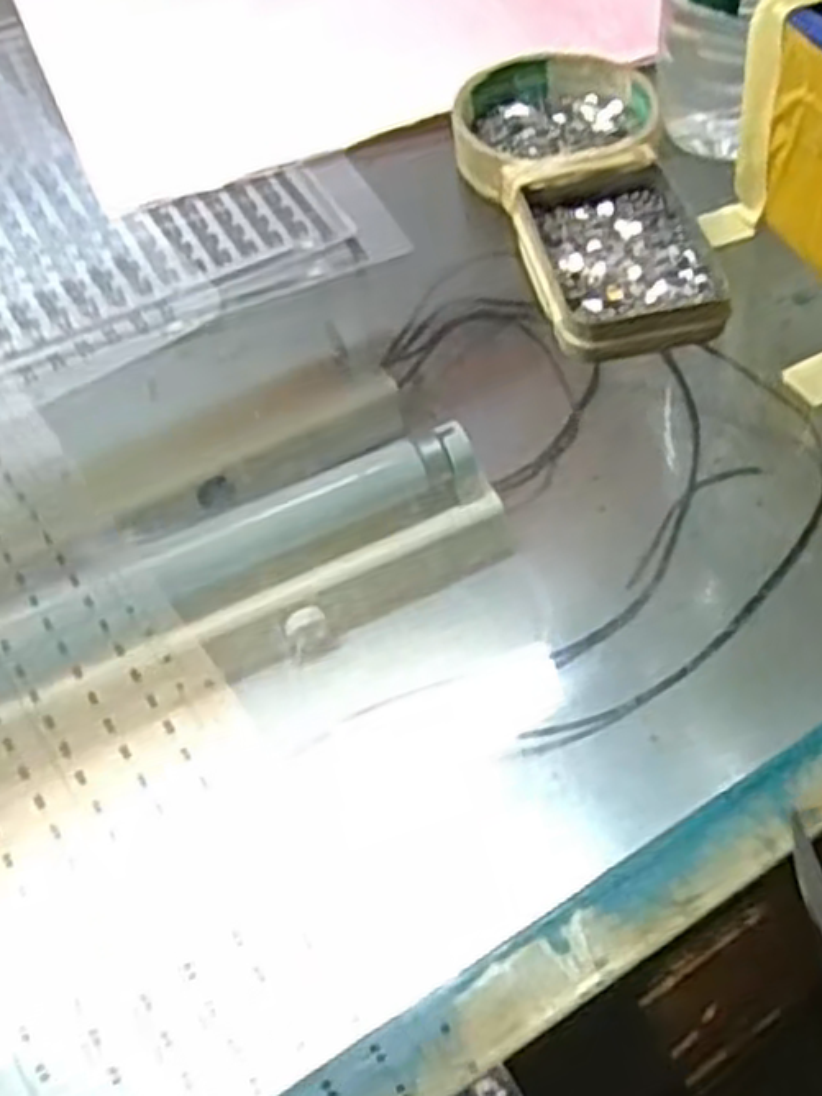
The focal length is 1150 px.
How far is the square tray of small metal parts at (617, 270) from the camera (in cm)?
41.7
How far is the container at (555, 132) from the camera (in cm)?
46.9
